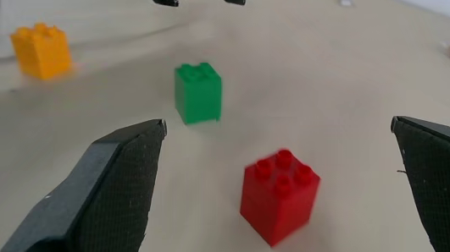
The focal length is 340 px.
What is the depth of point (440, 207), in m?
0.077
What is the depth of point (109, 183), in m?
0.065
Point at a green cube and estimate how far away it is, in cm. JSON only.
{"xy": [199, 92], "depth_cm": 26.8}
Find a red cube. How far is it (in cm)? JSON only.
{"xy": [279, 194], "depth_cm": 17.3}
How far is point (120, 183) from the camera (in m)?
0.070
